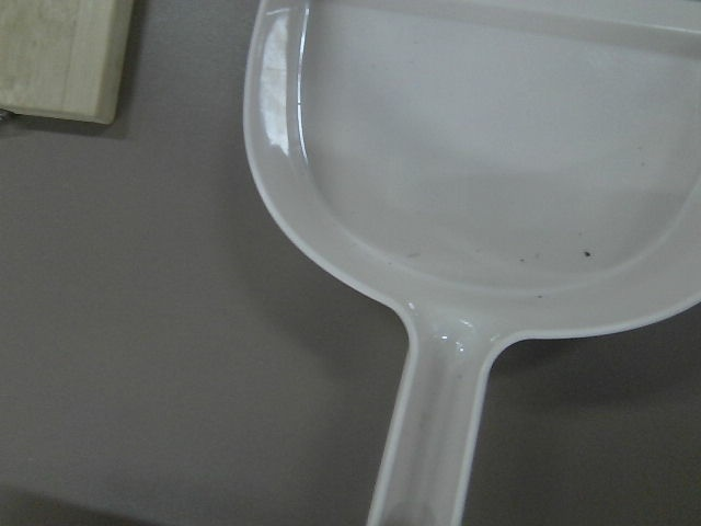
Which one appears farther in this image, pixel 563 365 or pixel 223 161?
pixel 223 161

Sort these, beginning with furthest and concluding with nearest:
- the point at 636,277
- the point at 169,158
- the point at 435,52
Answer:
1. the point at 169,158
2. the point at 435,52
3. the point at 636,277

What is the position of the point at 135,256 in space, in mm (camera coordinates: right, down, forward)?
(-118, -5, 278)

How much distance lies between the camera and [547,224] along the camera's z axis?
0.25 metres

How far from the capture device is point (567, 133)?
0.24m

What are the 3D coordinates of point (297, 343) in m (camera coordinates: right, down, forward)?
(-0.028, 0.040, 0.265)

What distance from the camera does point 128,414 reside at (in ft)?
0.92

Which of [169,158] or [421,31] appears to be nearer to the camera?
[421,31]

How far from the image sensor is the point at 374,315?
10.21 inches

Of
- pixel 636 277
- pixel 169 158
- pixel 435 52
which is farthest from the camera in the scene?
pixel 169 158

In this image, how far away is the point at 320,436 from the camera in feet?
0.87

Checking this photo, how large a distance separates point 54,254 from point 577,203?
0.916ft

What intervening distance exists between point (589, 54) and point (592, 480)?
8.04 inches

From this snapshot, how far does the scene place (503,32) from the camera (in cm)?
24.8

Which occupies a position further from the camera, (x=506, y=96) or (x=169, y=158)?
(x=169, y=158)

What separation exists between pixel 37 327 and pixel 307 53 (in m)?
0.21

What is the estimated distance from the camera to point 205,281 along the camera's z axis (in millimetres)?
272

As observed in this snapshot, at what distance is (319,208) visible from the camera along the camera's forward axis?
259mm

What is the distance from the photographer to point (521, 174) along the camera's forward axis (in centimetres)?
24.7

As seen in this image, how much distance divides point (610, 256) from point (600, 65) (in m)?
0.09

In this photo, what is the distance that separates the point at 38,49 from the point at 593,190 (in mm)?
292

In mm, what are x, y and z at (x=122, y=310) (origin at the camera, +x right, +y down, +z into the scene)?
(-126, 25, 280)

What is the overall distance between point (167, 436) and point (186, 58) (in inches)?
8.04
